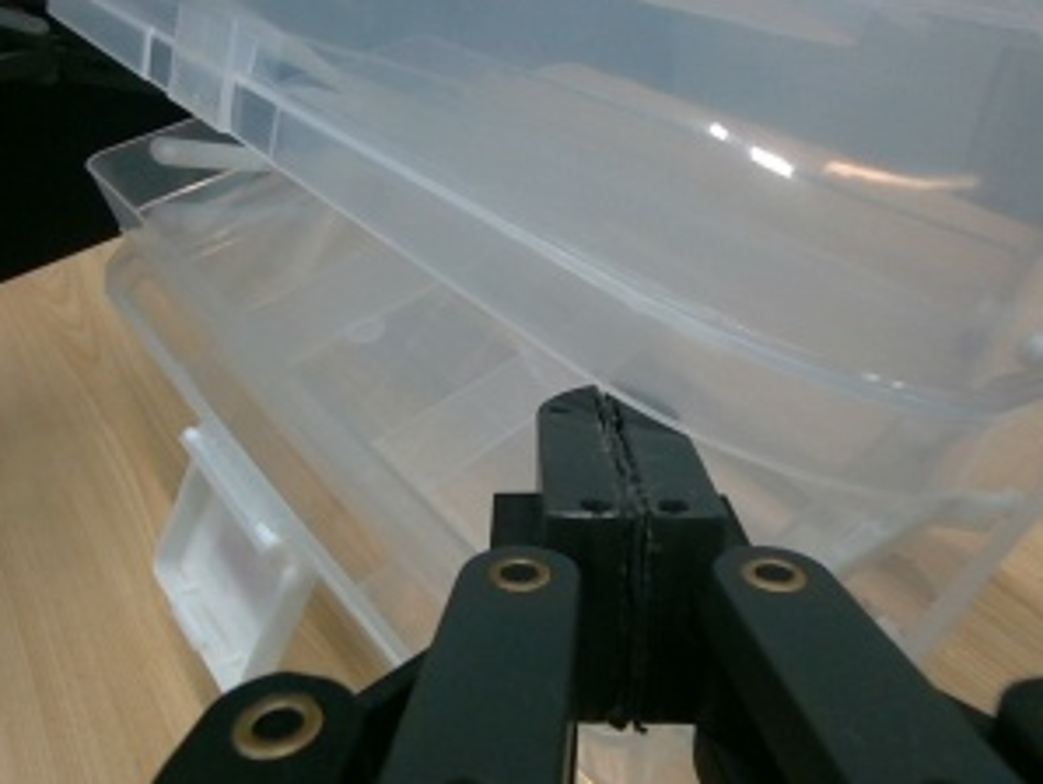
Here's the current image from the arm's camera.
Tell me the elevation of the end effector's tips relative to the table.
Roughly 17.3 cm
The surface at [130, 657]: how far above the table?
Roughly 0.0 cm
